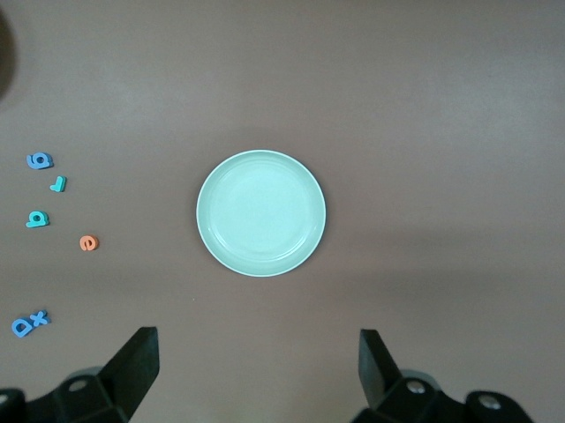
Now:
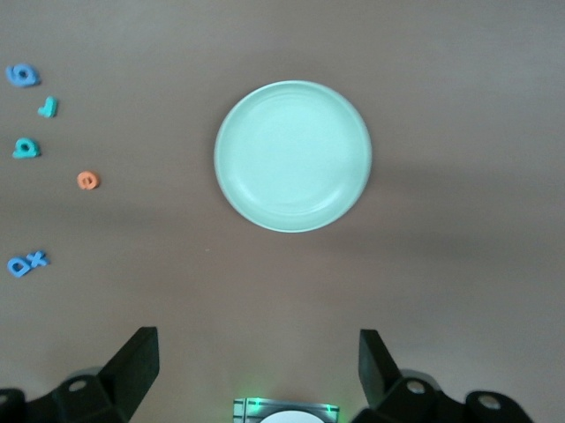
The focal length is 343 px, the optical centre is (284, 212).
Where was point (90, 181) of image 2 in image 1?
[90, 243]
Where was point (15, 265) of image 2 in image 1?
[18, 326]
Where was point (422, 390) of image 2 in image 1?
on the gripper
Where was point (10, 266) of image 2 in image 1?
[13, 327]
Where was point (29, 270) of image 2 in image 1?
[31, 329]
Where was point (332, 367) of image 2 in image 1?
[318, 409]
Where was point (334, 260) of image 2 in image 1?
[308, 301]
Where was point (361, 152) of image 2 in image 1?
[319, 203]
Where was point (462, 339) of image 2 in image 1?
[437, 371]
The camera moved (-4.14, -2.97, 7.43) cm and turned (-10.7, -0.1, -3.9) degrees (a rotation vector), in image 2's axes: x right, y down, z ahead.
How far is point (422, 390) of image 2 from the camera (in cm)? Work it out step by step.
Match in image 1: it moves with the camera, so can't triangulate
Depth ~ 10.1 cm
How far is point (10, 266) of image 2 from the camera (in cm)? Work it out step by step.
Match in image 1: (13, 327)
Lens distortion: small
With the camera's turn undone = (13, 327) rotated by (10.7, 0.1, 3.9) degrees = (20, 242)
Parallax in y = 242 - 266 = -24 px
Pixels from centre = 242 - 212 = 30 px
Depth = (focal length * move down - pixels from centre * move ahead) / parallax = (343 * (-2.97) - 30 * 7.43) / (-24) = (-1018.71 - 222.9) / (-24) = -1241.61 / (-24) = 51.7 cm
